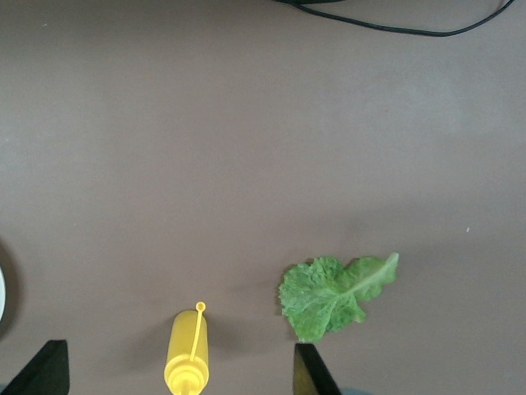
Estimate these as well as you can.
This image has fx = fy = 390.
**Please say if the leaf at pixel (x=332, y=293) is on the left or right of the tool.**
To reach the leaf at pixel (x=332, y=293), the hand has to go right.

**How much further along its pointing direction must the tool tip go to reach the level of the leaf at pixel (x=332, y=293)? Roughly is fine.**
The axial distance from the jaws to the leaf at pixel (x=332, y=293) is 356 millimeters.

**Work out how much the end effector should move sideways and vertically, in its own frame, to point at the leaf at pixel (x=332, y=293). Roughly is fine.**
The sideways and vertical offset from the gripper's axis to the leaf at pixel (x=332, y=293) is 183 millimeters to the right and 96 millimeters down.

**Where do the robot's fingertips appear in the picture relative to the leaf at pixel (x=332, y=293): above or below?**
The robot's fingertips appear below the leaf at pixel (x=332, y=293) in the picture.

